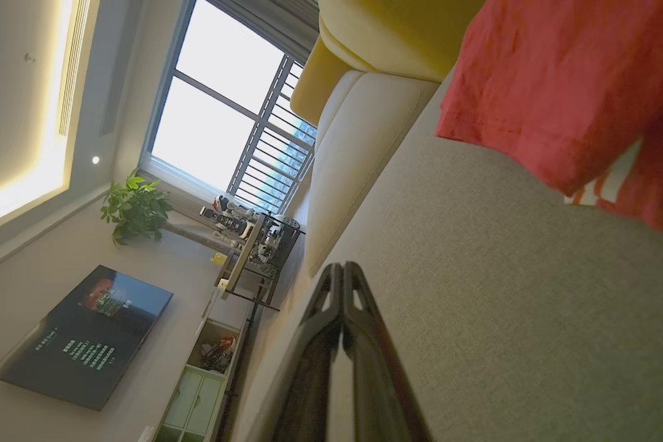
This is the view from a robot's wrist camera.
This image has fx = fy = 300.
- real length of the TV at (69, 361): 1.19 m
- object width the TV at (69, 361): 0.76 m
